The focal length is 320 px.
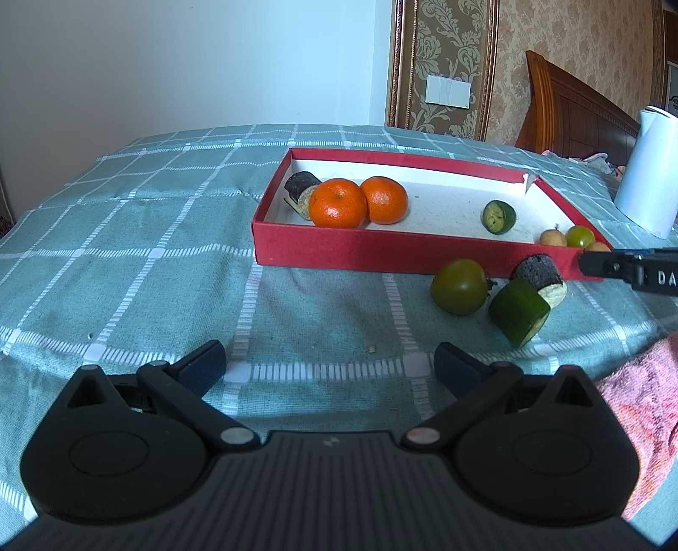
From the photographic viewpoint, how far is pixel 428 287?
0.674 ft

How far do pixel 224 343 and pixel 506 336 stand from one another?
6.23 inches

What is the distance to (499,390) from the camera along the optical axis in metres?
0.08

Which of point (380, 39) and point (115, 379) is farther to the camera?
point (380, 39)

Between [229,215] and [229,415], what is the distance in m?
0.19

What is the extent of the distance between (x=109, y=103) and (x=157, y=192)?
61.9 cm

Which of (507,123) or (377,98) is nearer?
(377,98)

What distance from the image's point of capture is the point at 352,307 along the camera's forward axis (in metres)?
0.19

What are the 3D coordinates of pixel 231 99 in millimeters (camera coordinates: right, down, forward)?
(-285, -469, 721)

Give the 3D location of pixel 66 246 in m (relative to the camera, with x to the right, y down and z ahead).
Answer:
(-0.259, -0.026, 0.217)

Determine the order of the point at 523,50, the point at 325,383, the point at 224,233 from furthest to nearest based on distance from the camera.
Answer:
the point at 523,50
the point at 224,233
the point at 325,383

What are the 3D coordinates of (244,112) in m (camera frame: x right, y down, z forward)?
(-0.256, -0.443, 0.753)

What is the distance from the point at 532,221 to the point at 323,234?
25.3cm

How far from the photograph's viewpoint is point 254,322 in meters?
0.17

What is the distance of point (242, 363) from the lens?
0.15 metres

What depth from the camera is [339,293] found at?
0.20 metres

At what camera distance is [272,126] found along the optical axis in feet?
1.91

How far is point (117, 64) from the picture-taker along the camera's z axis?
1.759ft

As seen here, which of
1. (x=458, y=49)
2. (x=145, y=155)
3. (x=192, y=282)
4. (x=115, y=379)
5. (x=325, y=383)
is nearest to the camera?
(x=115, y=379)

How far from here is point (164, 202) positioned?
28.8 centimetres

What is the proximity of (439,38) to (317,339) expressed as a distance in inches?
36.92

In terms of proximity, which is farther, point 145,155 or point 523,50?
point 523,50

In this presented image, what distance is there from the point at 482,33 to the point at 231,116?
82.2cm
